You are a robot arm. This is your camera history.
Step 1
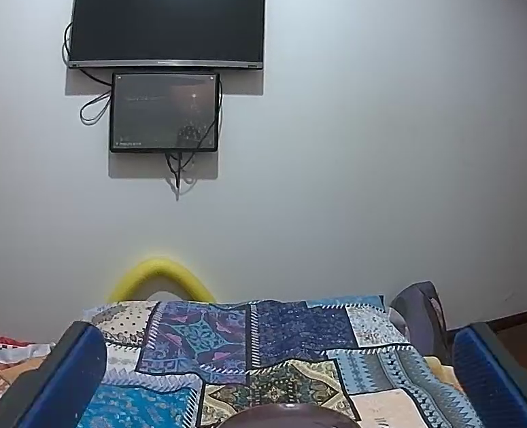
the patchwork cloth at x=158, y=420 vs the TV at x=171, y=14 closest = The patchwork cloth
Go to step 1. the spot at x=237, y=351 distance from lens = 77 cm
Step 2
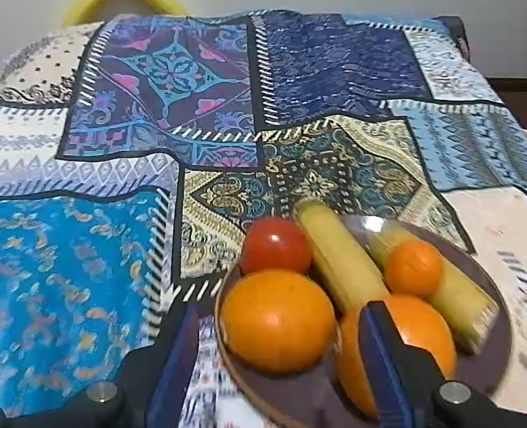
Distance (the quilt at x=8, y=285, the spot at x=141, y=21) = 39 cm
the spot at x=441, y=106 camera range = 45 cm
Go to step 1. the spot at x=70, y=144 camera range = 142 cm
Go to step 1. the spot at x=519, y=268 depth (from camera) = 201 cm
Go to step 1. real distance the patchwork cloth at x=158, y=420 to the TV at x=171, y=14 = 133 cm
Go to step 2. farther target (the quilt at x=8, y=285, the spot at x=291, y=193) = The spot at x=291, y=193
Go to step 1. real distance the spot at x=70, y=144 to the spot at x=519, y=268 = 229 cm
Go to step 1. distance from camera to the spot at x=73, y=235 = 147 cm
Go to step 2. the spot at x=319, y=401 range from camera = 21 cm
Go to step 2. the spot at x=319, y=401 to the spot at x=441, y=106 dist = 38 cm
